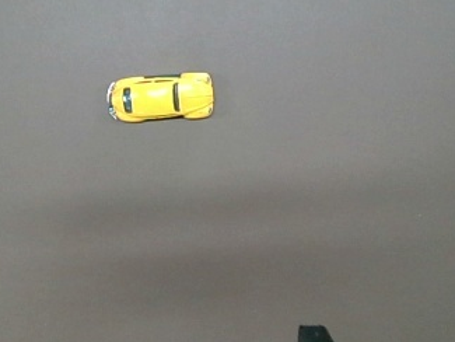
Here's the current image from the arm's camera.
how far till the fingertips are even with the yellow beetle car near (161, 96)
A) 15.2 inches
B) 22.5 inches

A) 15.2 inches

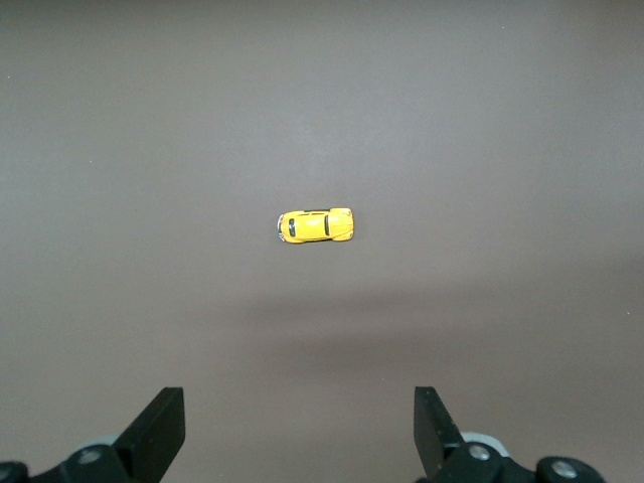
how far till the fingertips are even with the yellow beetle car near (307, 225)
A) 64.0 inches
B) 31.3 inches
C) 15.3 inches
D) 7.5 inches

C) 15.3 inches

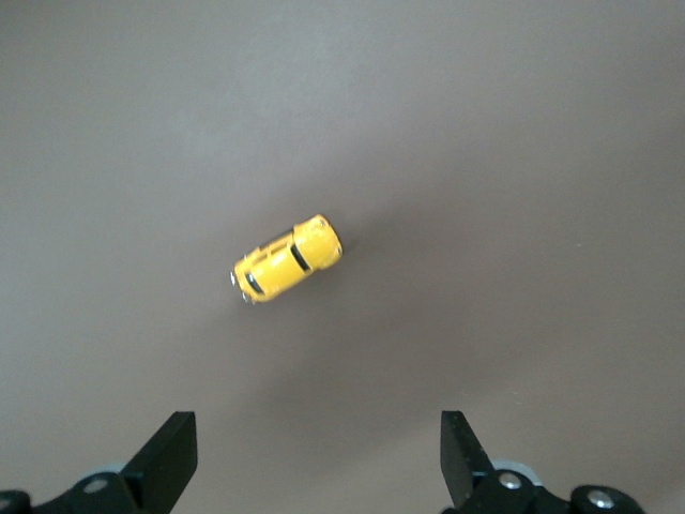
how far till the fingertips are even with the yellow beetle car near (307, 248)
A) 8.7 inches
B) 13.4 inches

A) 8.7 inches

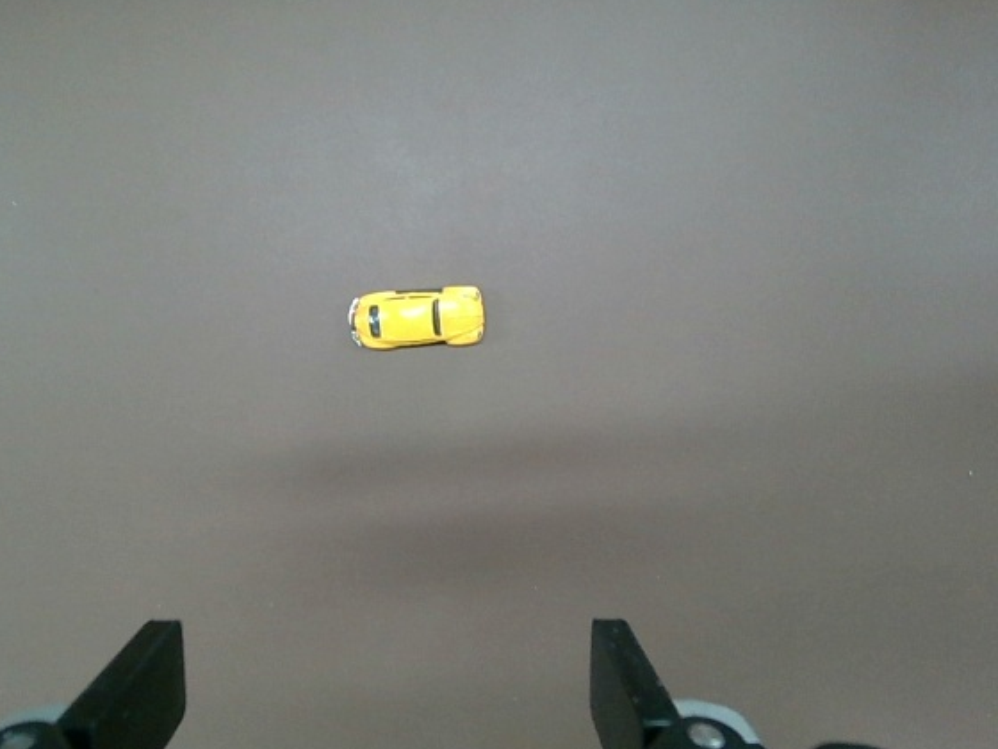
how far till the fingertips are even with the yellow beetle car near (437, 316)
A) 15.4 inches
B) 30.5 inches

A) 15.4 inches

